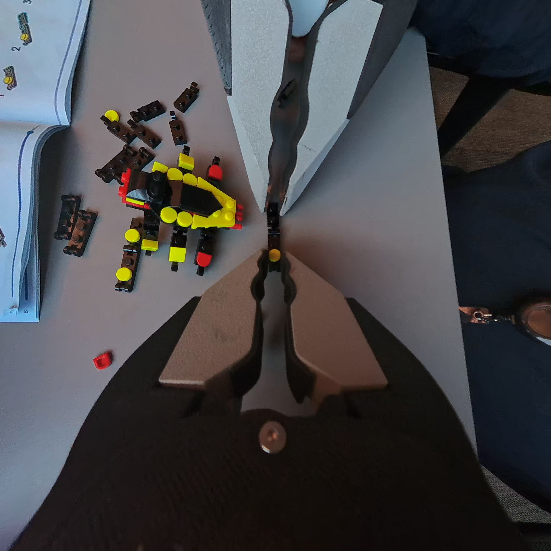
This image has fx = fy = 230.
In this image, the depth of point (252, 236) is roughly 16 centimeters.
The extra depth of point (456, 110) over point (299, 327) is 28 centimeters.
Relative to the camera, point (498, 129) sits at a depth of 103 centimeters.
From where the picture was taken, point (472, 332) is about 19 centimeters away.
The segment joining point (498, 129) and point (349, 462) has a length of 155 centimeters.
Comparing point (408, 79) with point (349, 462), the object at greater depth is point (408, 79).
